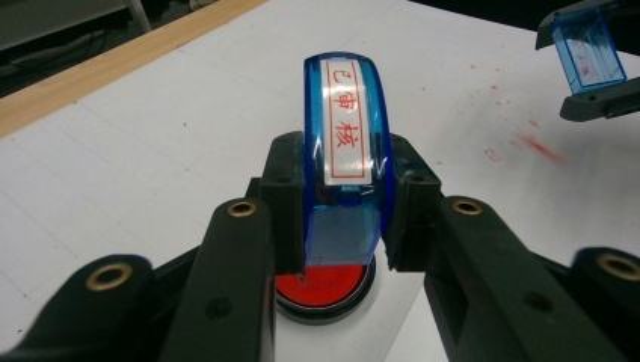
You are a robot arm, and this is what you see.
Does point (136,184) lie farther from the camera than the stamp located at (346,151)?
yes
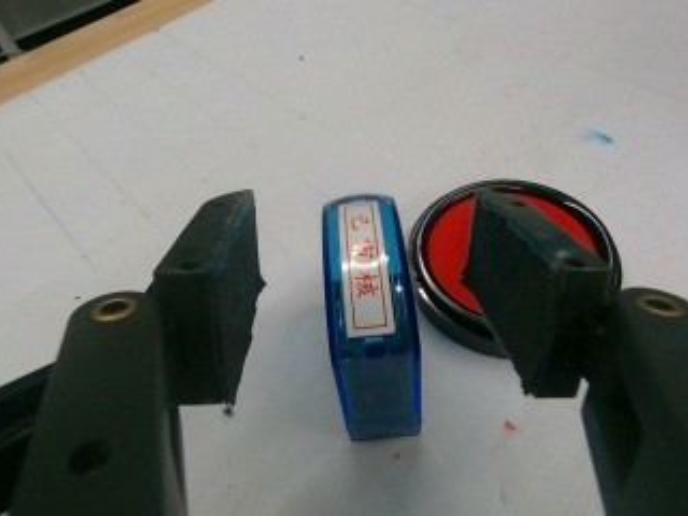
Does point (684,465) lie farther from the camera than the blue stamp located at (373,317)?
no
